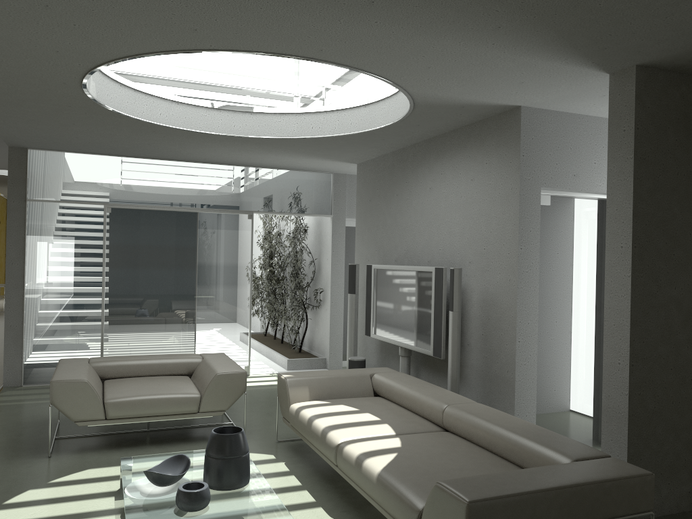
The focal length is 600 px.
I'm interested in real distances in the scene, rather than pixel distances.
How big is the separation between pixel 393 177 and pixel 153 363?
309cm

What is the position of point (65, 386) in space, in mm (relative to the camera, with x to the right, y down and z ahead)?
(-2088, 947, 4457)

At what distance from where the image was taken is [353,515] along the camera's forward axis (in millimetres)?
3553

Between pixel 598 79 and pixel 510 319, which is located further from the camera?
pixel 510 319

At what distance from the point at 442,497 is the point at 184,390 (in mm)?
2939

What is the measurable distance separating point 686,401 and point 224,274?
5.39 metres

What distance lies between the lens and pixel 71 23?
10.2 ft

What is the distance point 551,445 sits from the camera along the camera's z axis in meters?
3.07

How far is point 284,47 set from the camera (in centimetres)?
338

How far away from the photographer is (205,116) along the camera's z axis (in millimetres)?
5691

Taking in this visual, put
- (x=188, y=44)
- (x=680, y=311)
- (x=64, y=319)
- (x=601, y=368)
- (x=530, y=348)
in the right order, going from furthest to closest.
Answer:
(x=64, y=319)
(x=601, y=368)
(x=530, y=348)
(x=680, y=311)
(x=188, y=44)

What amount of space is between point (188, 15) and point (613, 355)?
3071 millimetres

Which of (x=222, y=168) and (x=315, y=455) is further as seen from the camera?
(x=222, y=168)

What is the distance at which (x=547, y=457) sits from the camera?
3000mm

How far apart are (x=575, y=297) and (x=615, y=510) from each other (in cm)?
252

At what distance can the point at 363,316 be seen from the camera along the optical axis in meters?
7.14

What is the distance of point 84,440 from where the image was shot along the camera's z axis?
4.85 metres

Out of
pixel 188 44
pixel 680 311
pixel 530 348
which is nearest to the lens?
pixel 188 44

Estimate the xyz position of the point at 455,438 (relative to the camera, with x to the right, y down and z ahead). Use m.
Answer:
(0.67, 1.11, 3.69)

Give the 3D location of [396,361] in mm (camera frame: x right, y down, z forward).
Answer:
(531, 1080, 6320)

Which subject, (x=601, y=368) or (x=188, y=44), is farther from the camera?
(x=601, y=368)

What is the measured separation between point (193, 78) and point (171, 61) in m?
0.42

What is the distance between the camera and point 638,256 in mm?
3551
